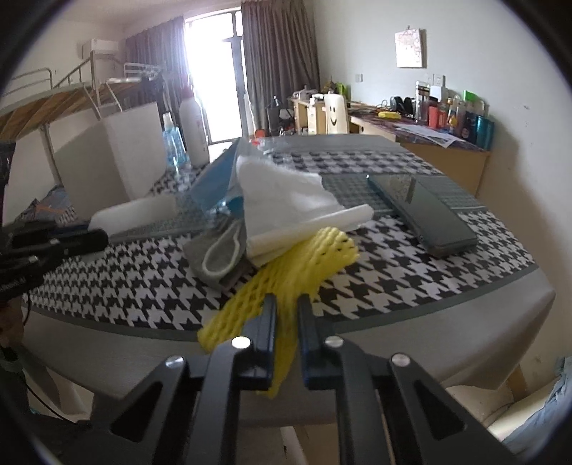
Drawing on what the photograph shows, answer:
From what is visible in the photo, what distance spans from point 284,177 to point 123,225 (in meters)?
0.14

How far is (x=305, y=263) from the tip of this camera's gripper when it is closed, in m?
0.03

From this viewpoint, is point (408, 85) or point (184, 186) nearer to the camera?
point (184, 186)

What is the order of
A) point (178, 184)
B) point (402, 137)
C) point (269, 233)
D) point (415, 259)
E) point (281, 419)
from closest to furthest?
point (281, 419) < point (269, 233) < point (415, 259) < point (178, 184) < point (402, 137)

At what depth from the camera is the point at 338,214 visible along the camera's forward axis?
173 millimetres

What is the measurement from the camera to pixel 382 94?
137.4 centimetres

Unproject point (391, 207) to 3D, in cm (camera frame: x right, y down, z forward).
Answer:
(12.0, -4.2, 22.8)

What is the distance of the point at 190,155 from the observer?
1.257ft

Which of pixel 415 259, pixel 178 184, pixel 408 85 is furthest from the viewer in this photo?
pixel 408 85

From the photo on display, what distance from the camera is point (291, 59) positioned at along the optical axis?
2646 millimetres

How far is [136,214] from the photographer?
13.7 cm

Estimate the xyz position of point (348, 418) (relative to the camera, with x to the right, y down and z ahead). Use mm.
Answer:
(16, 45, 41)

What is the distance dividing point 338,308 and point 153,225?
241mm

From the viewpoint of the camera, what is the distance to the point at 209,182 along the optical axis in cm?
22.5

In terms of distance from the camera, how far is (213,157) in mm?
438

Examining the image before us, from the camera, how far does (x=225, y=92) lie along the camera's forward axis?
300.5cm

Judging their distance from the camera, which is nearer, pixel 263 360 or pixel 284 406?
pixel 263 360

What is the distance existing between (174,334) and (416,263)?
20.2 cm

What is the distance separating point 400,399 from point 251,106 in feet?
12.70

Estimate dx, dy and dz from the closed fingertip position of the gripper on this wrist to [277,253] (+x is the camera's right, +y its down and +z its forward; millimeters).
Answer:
(-7, -30, 24)

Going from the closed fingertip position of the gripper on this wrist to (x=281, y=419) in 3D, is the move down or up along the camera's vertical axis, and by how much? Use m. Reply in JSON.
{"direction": "down", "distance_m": 0.057}

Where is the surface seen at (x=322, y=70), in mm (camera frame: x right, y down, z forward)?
(564, -2712, 2600)

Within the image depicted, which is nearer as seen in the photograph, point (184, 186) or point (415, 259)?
point (415, 259)

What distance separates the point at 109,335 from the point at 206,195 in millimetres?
176

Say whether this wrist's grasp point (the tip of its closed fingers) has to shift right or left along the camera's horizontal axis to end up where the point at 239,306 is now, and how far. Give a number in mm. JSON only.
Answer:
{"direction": "left", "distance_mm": 30}

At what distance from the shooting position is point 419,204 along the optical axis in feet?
0.71
